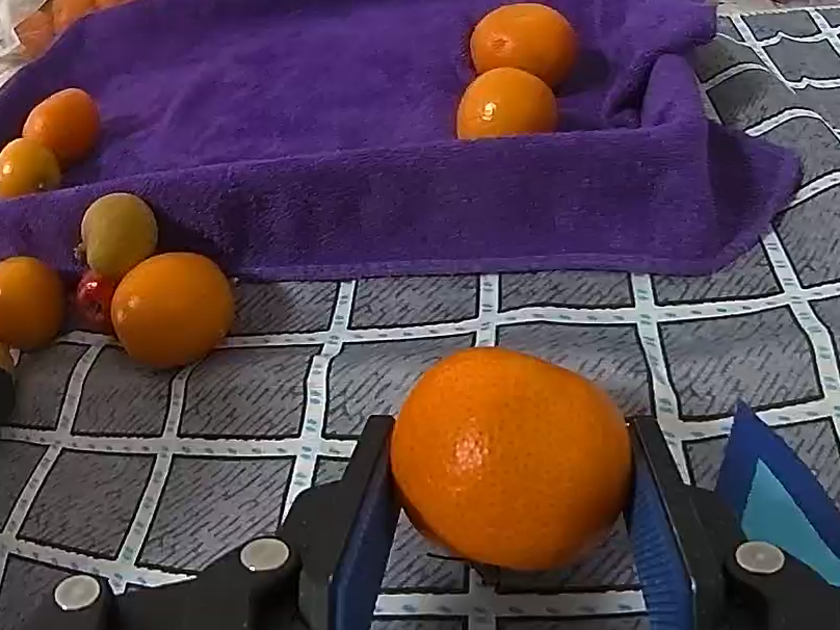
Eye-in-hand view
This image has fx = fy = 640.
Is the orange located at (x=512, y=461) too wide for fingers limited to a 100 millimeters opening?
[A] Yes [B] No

[B] No

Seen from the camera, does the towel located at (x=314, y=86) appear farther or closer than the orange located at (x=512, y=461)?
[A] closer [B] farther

[B] farther

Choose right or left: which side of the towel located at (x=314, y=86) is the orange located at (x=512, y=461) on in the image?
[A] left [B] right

[B] right

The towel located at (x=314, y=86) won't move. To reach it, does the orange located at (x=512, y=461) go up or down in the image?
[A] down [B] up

[B] up

